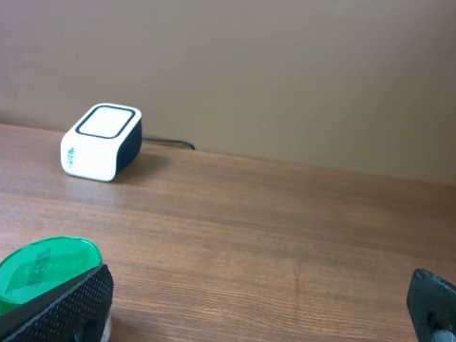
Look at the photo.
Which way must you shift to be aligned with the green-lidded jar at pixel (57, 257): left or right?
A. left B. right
A
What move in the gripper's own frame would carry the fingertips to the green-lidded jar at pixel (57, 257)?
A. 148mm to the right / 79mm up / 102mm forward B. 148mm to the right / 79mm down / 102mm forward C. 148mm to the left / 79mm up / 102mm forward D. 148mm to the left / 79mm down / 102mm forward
D
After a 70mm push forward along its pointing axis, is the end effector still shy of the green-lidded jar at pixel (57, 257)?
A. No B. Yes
B
